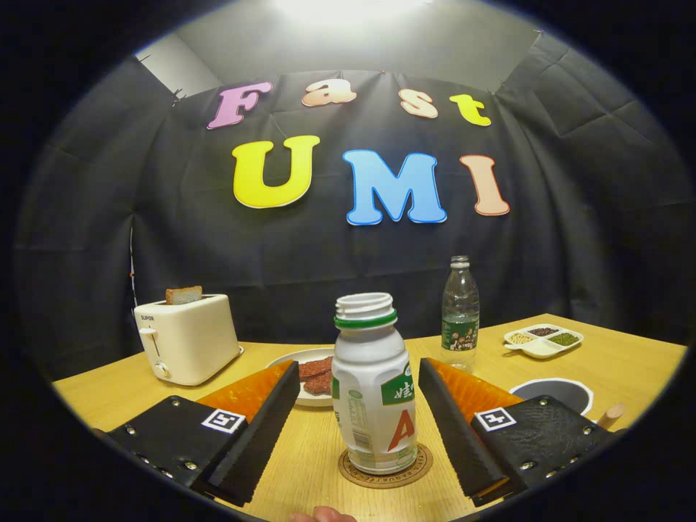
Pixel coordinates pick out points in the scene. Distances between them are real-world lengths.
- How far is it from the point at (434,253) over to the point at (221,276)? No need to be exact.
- 67cm
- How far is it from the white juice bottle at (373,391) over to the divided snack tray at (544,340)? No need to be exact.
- 44cm
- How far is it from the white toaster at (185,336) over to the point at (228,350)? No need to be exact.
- 14cm
